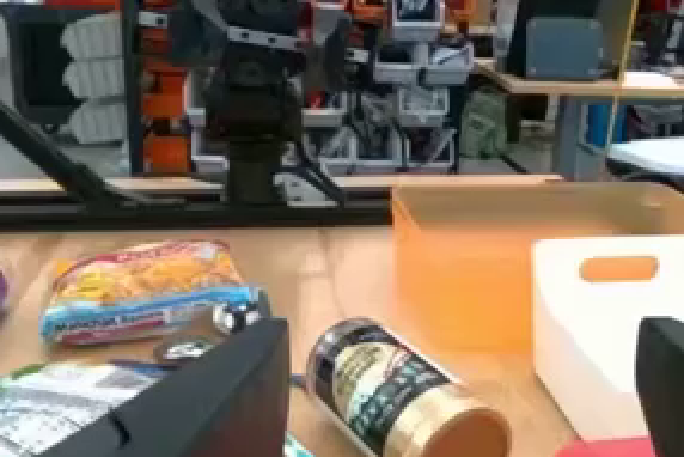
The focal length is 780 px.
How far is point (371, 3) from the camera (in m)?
2.323
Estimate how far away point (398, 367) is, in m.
0.383
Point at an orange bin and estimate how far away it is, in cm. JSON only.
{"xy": [465, 230], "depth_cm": 68.7}
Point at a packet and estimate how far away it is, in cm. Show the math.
Location: (135, 293)
Endpoints: (49, 304), (239, 277)
Apparent size = sqrt((239 - 49)**2 + (304 - 277)**2) = 192 px
Actual size ~ 12.1 cm
Depth = focal length * actual size / apparent size = 780 * 12.1 / 192 = 49.2 cm
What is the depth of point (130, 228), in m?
0.730
